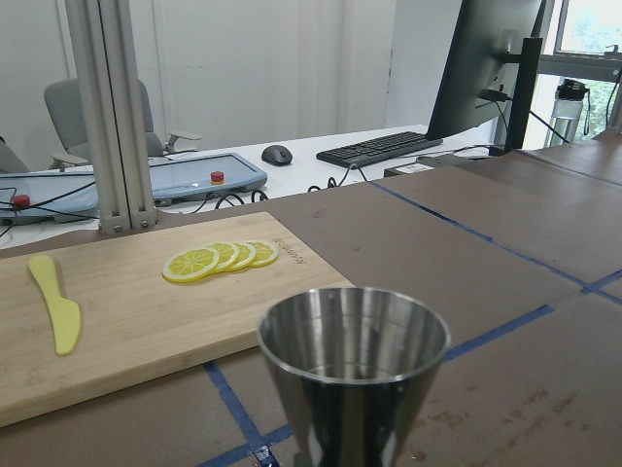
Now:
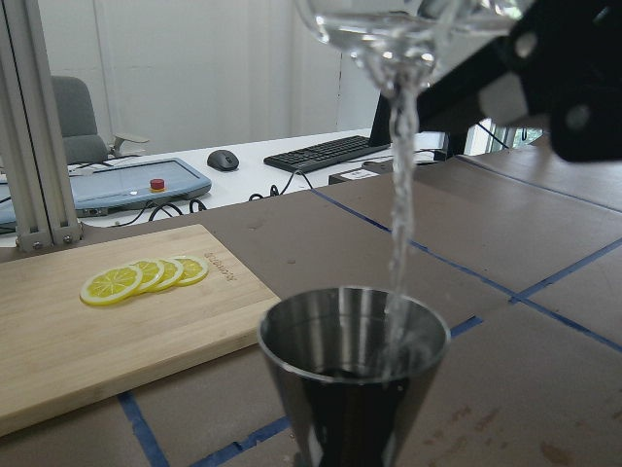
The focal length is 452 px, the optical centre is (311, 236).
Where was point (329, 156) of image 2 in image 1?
[382, 151]
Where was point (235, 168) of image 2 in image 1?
[289, 163]
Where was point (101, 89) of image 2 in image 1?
[157, 89]
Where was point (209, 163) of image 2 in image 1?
[263, 158]
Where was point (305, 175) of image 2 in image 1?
[361, 169]
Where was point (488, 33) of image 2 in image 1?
out of view
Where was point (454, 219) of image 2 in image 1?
[517, 211]
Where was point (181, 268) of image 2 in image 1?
[253, 250]
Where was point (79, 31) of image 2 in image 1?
[137, 33]
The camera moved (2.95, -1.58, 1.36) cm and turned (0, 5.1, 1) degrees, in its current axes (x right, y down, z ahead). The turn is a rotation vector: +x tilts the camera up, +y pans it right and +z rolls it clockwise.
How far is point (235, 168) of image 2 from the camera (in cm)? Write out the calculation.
Match in image 1: (289, 163)
Lens distortion: small
With the camera's turn undone = (289, 163) rotated by (0, -5.1, -1) degrees = (247, 163)
Disparity in x = 247 − 235 = 12 px
Pixels from centre = 247 − 311 = -64 px
Depth = (focal length × move right − pixels from centre × move ahead) / disparity = (452 × 2.95 − (-64) × 1.36) / 12 = (1333.4 − (-87.04)) / 12 = 1420.44 / 12 = 118.4 cm
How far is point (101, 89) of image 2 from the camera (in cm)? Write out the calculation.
Match in image 1: (157, 89)
Lens distortion: small
With the camera's turn undone = (157, 89) rotated by (0, -5.1, -1) degrees = (108, 87)
Disparity in x = 108 − 101 = 7 px, too small to triangulate
Estimated depth ≈ 226.5 cm
